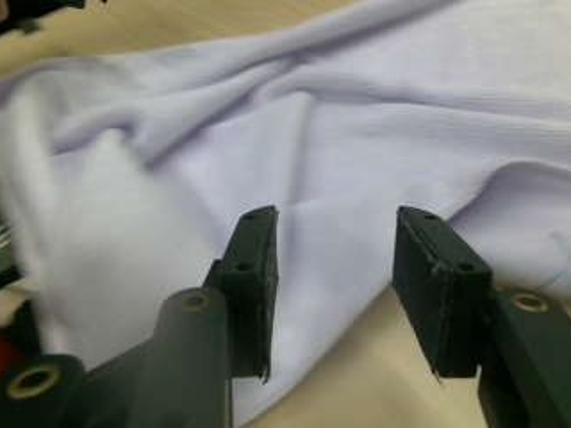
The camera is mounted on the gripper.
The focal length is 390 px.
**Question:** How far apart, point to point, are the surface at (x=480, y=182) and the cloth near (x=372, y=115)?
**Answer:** 7.9 cm.

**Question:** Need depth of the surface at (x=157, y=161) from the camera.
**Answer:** 26.0 cm.

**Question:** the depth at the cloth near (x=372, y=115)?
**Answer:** 23.3 cm.

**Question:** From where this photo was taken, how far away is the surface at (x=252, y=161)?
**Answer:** 23.7 cm.

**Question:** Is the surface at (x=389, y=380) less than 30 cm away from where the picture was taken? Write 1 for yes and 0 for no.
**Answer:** 1

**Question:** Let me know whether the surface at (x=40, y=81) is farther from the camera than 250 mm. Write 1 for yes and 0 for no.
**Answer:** 1

